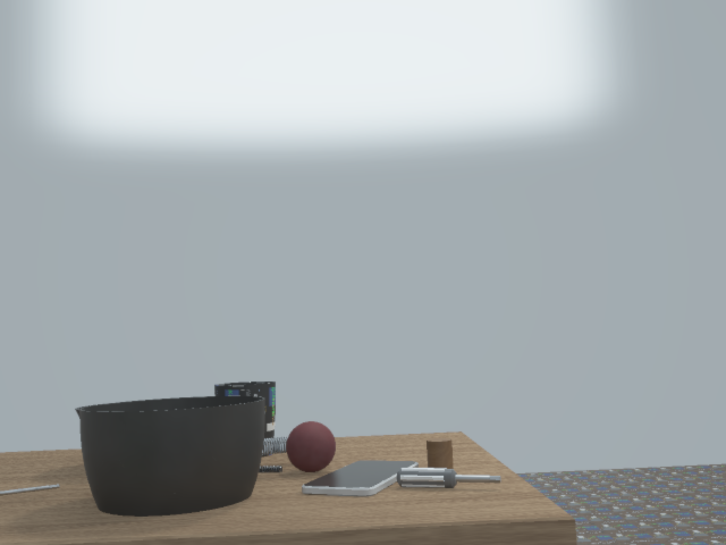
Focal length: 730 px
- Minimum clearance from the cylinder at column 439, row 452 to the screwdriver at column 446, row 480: 85 millimetres
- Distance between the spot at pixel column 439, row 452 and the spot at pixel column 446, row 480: 109 millimetres
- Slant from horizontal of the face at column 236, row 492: 70°
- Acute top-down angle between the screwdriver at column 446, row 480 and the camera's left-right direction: 20°
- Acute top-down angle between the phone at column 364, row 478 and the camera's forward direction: 21°
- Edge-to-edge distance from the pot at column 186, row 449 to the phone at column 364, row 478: 45 millimetres
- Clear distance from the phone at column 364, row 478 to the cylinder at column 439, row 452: 10 millimetres
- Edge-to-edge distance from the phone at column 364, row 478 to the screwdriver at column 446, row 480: 10 millimetres
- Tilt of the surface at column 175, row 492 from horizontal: 74°
